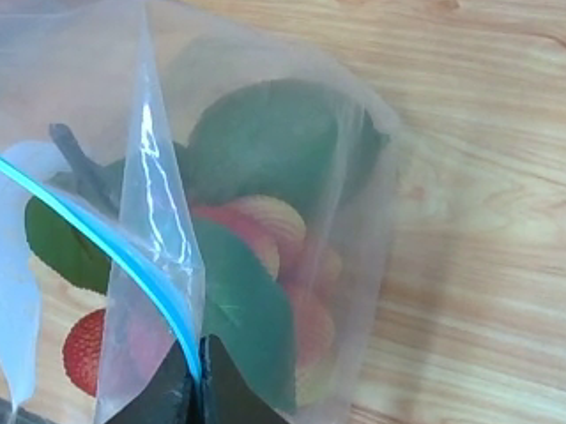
Operator: Tell me the distance from the viewpoint to point x=458, y=36. Answer in a sentence.
Robot: The distance between the camera and point x=458, y=36 comes out to 33.1 cm.
Operator: Tell me how far into the scene point x=23, y=400 sits, measured from the camera. Answer in a sentence.
Robot: In this image, the depth of point x=23, y=400 is roughly 36.9 cm.
Operator: What distance is point x=437, y=386 from the camera at? Tell me briefly.
Robot: The depth at point x=437, y=386 is 30.7 cm.
Operator: From point x=397, y=202, how far is point x=363, y=20? Answer in a sentence.
Robot: Taking depth into account, point x=397, y=202 and point x=363, y=20 are 9.2 cm apart.
Operator: From where this photo was taken, how far away is point x=496, y=142? Answer in a sentence.
Robot: Relative to the camera, point x=496, y=142 sits at a depth of 31.8 cm.
Operator: Give the depth of point x=483, y=345 relative to the camera. Tell me briefly.
Robot: The camera sees point x=483, y=345 at a depth of 30.5 cm.
Operator: Compute the norm of the vector from point x=437, y=386 to point x=496, y=142. Answer in a sentence.
Robot: The actual distance between point x=437, y=386 and point x=496, y=142 is close to 11.1 cm.
Operator: Tell me how far into the scene point x=397, y=202 sits, measured from the camera. Tell me briefly.
Robot: By my estimate, point x=397, y=202 is 32.7 cm from the camera.
